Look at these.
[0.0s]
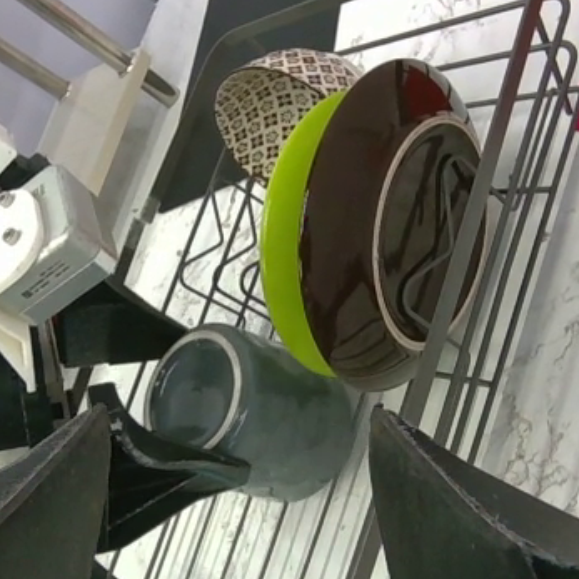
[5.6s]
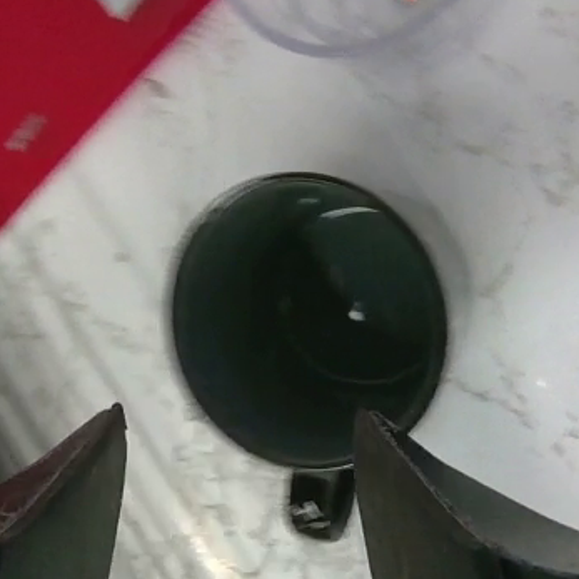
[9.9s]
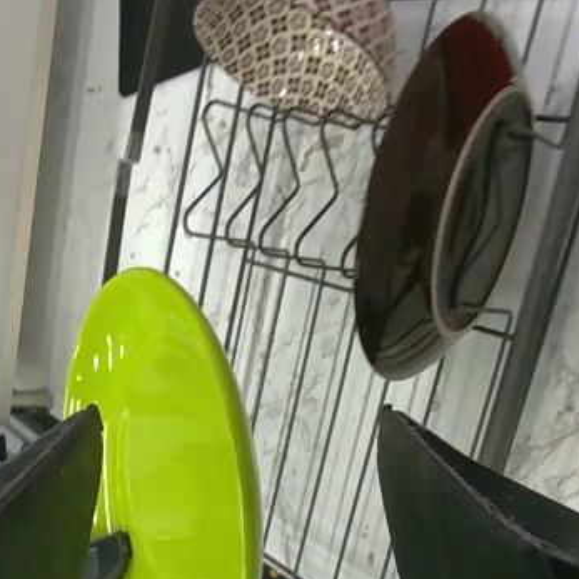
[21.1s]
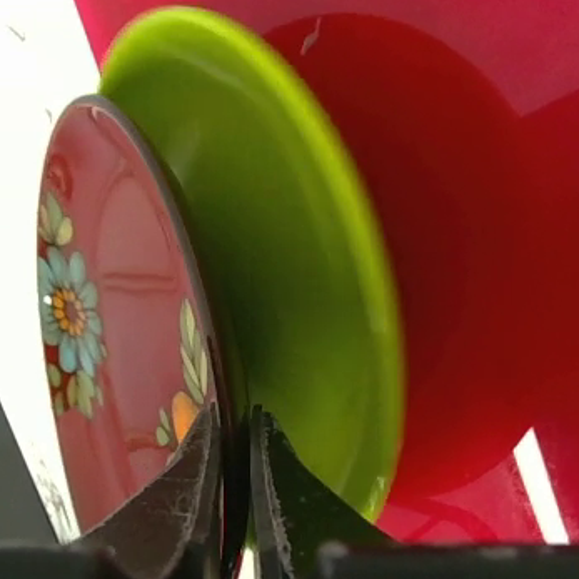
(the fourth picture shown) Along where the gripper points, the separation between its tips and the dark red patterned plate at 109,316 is 0.065m.
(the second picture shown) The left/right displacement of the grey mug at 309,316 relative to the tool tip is 0.029m to the right.
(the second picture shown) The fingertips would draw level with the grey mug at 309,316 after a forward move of 0.108m.
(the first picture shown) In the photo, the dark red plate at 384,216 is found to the right of the gripper.
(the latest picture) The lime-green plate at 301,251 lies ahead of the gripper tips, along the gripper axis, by 0.035m.
